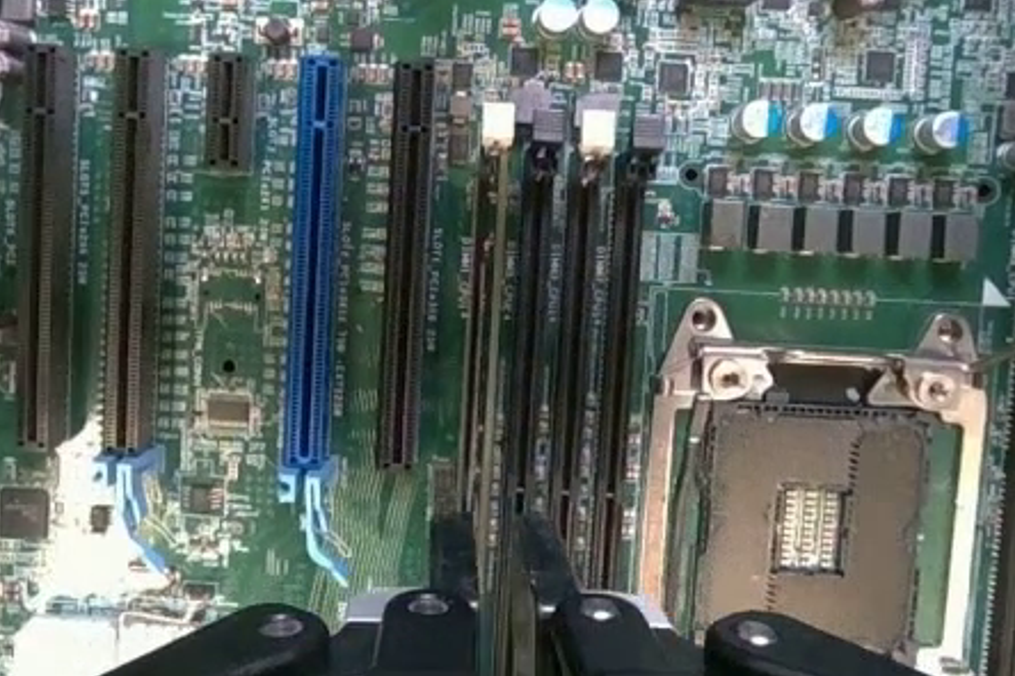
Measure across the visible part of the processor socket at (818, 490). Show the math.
Real size ≈ 7.7 cm
Endpoints: (644, 480), (979, 500)
Apparent size = √((979 − 644)² + (500 − 480)²) = 336 px
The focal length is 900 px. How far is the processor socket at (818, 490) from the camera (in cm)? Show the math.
Distance from the camera = focal length × real size ÷ apparent size = 900 × 7.7 ÷ 336 = 20.6 cm
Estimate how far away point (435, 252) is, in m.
0.202
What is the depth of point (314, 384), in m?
0.199
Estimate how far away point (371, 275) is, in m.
0.202
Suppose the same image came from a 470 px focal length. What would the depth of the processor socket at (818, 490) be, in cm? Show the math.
Distance from the camera = focal length × real size ÷ apparent size = 470 × 7.7 ÷ 336 = 10.8 cm
